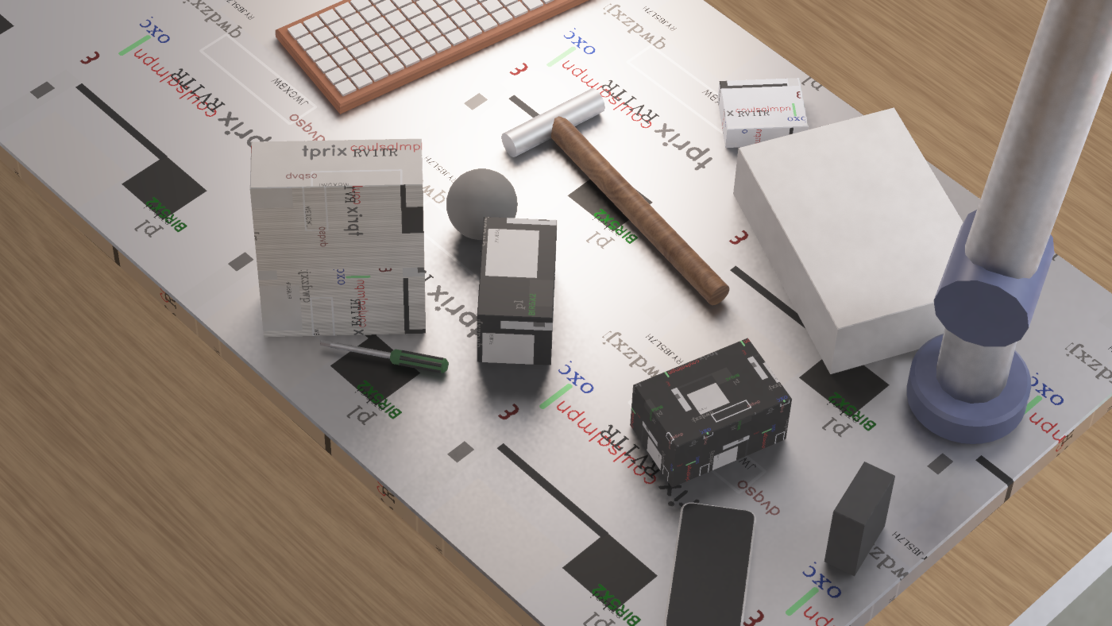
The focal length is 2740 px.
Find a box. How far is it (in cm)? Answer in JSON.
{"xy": [852, 233], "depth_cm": 260.5}
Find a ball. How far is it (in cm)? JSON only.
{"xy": [480, 200], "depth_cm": 262.7}
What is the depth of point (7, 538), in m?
3.349
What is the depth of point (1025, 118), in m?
2.237
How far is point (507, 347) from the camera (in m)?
2.564
